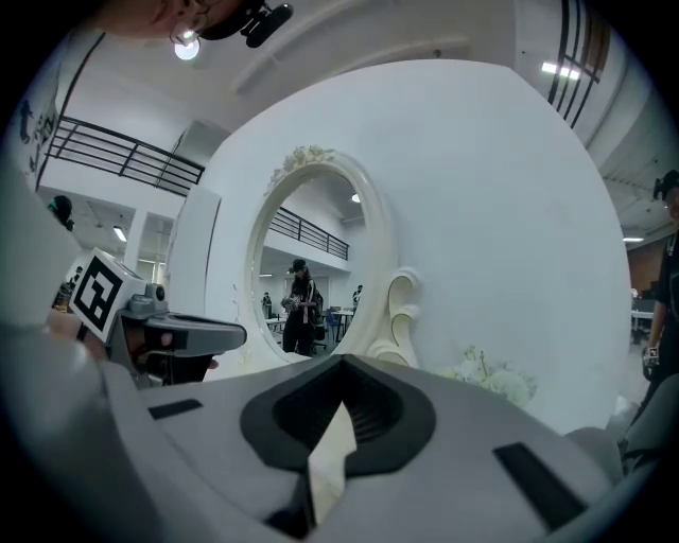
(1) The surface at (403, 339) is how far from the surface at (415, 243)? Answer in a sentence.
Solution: In the real scene, the surface at (415, 243) and the surface at (403, 339) are separated by 174 millimeters, point to point.
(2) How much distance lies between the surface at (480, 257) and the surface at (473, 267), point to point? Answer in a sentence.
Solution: The direct distance between the surface at (480, 257) and the surface at (473, 267) works out to 23 millimeters.
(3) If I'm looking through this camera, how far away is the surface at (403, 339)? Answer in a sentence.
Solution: Measured from the camera, the surface at (403, 339) is 251 millimeters away.
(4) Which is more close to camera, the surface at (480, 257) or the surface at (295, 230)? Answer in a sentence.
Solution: Comparing the surface at (480, 257) with the surface at (295, 230), the nearer to the camera is the surface at (480, 257).
